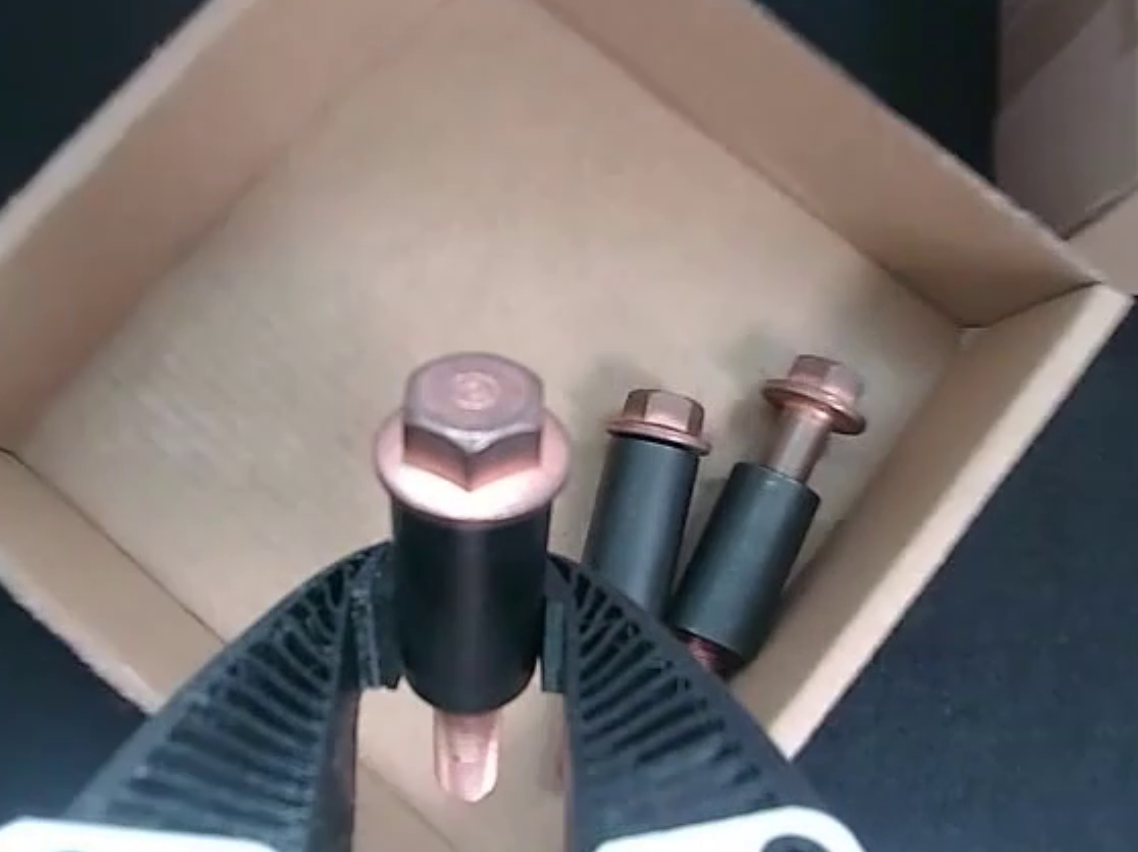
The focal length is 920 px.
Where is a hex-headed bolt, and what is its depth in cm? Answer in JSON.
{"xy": [653, 412], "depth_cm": 18.2}
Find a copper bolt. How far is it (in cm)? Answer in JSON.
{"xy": [816, 400], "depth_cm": 18.3}
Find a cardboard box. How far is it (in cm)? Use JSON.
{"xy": [553, 155], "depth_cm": 21.2}
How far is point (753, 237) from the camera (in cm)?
20.6
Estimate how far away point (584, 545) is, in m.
0.187
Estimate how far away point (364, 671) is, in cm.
11.8
